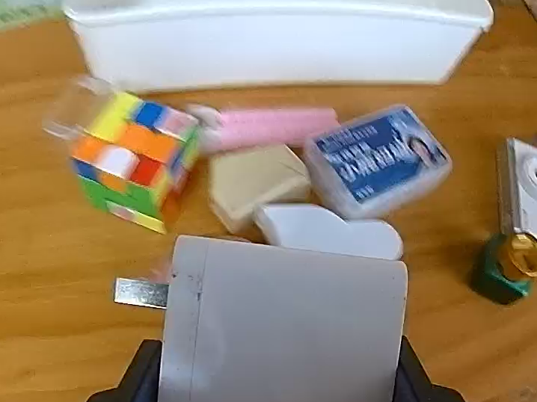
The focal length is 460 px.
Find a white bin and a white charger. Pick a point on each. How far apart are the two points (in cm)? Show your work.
White bin: pixel (277, 45), depth ≈ 30.2 cm
White charger: pixel (281, 352), depth ≈ 10.4 cm
Offset in the image plane ≈ 15.7 cm
Depth offset = 30.2 - 10.4 = 19.8 cm
Total distance = sqrt(offset in the image plane^2 + depth offset^2) = sqrt(15.7^2 + 19.8^2) = 25.3 cm
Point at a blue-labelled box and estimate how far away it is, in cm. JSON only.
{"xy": [378, 161], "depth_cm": 28.5}
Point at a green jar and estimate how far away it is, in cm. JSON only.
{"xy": [505, 266], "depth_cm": 26.3}
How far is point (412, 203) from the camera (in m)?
0.315
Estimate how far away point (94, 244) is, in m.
0.276
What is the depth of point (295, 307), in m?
0.105
